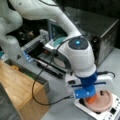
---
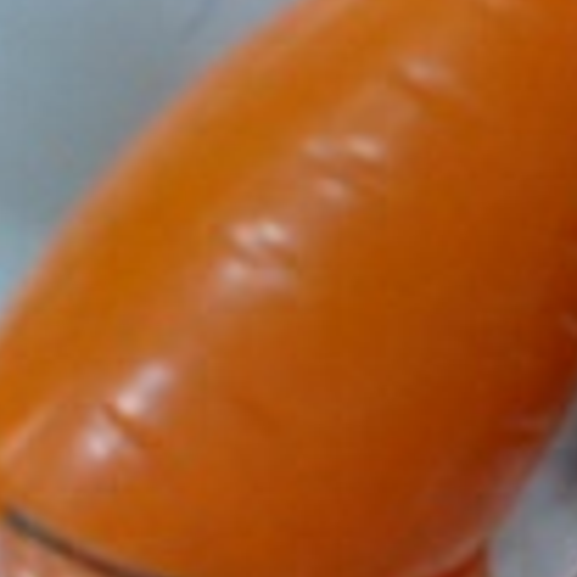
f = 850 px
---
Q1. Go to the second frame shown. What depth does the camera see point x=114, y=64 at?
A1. Approx. 7.1 cm.

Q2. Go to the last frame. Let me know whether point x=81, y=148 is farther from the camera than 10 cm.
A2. No.

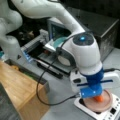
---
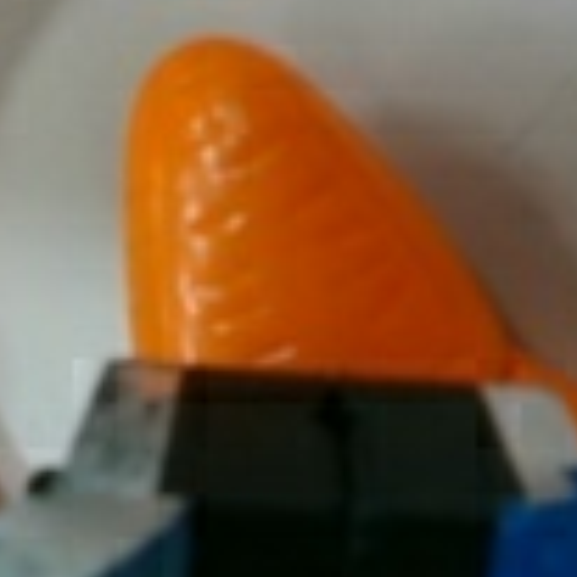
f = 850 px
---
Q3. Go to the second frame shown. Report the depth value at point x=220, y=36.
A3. Approx. 6.8 cm.

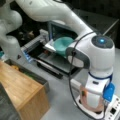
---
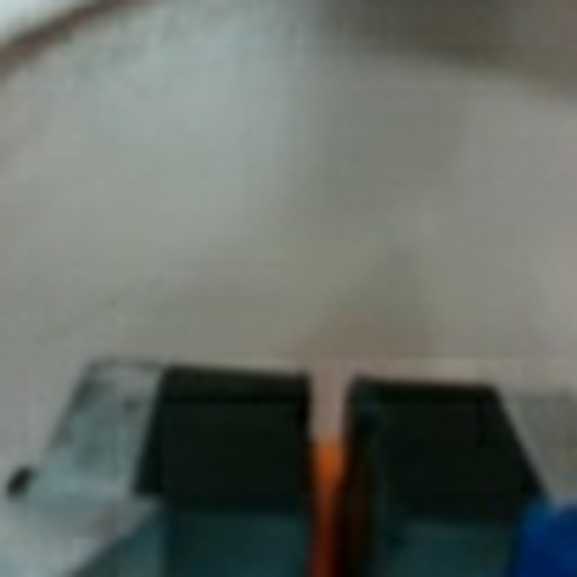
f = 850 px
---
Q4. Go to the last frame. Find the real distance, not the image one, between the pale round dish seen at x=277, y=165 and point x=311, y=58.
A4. Approx. 1.0 cm.

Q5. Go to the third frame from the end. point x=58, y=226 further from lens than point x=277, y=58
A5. Yes.

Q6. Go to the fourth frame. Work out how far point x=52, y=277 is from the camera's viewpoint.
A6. Approx. 10.5 cm.

